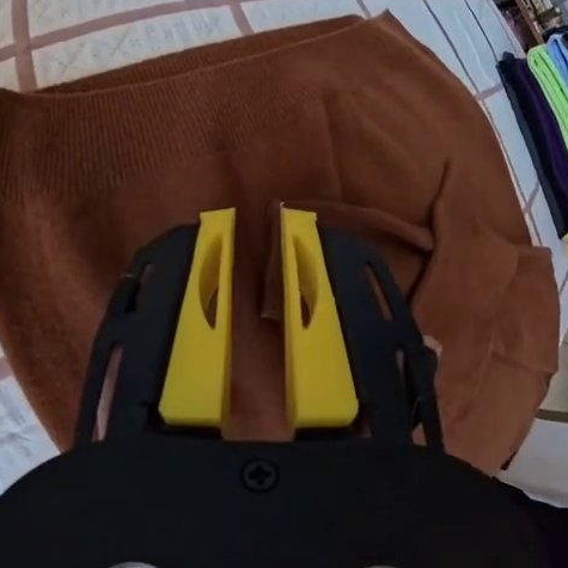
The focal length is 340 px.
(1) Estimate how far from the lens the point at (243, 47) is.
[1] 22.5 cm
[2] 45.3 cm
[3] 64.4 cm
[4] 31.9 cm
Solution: 1
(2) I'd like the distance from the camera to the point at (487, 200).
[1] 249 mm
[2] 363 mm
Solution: 2
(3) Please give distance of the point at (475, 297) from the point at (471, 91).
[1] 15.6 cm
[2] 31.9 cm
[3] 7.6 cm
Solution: 2
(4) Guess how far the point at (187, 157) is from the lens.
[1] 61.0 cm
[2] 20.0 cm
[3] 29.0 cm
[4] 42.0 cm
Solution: 2
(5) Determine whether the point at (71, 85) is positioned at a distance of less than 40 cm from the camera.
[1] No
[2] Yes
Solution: 2
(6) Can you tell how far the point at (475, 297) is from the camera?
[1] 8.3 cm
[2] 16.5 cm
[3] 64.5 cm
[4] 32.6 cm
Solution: 4
